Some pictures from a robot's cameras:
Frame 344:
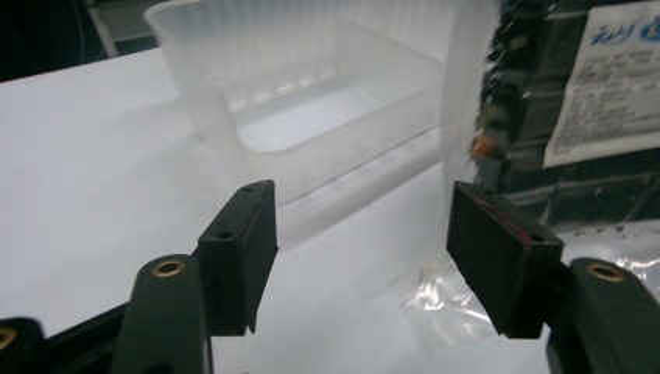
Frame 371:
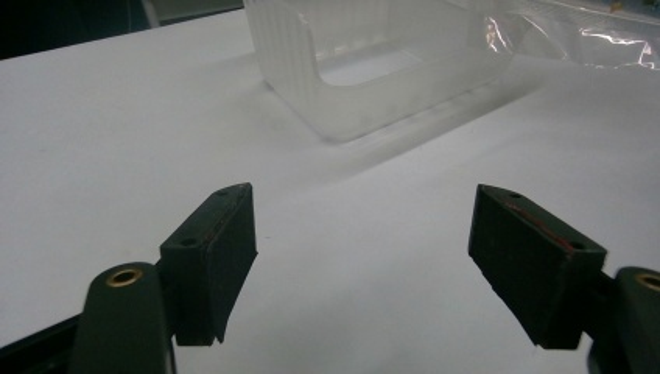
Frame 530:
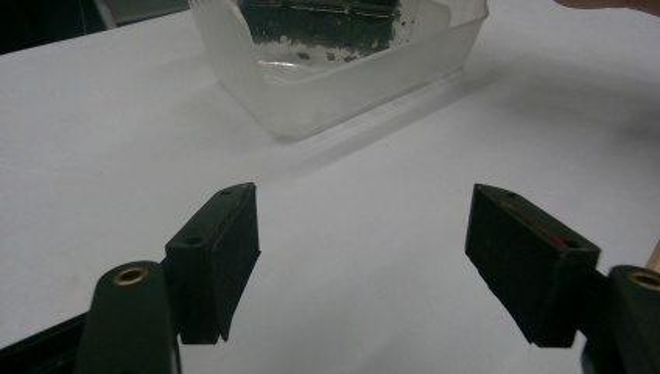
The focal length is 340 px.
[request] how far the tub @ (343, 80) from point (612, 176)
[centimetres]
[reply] 20.0 cm.
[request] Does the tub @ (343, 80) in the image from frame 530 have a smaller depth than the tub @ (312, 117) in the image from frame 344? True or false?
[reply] True.
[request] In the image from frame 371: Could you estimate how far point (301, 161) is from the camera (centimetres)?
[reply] 24.7 cm.
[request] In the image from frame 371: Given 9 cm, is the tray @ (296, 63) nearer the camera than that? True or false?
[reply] False.
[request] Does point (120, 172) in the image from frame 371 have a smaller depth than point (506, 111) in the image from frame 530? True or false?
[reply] True.
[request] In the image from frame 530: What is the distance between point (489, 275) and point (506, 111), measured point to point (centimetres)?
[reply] 23.7 cm.
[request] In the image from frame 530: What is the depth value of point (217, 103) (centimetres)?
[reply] 28.4 cm.
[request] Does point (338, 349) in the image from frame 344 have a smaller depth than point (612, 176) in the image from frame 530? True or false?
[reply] True.
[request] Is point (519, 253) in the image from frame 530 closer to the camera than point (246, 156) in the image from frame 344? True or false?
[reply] True.
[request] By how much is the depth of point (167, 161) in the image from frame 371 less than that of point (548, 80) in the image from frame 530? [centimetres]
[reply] 7.6 cm.
